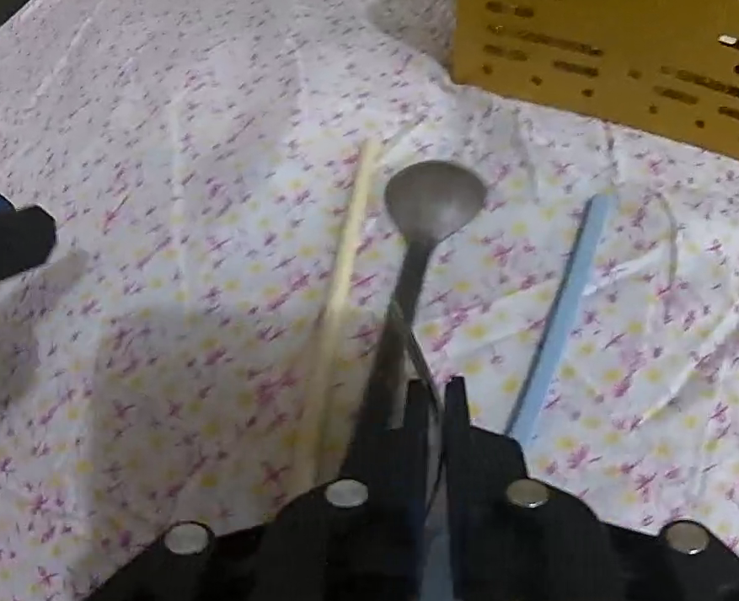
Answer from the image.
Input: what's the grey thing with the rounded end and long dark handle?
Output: It's a spoon.
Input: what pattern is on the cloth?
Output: small pink and yellow floral print
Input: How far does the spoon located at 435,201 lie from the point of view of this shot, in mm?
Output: 182 mm.
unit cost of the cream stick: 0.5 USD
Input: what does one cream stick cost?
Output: One cream stick costs 0.5 USD.
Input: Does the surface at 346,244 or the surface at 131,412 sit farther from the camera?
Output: The surface at 346,244.
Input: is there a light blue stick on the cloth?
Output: Yes, there's a light blue stick lying on the cloth.
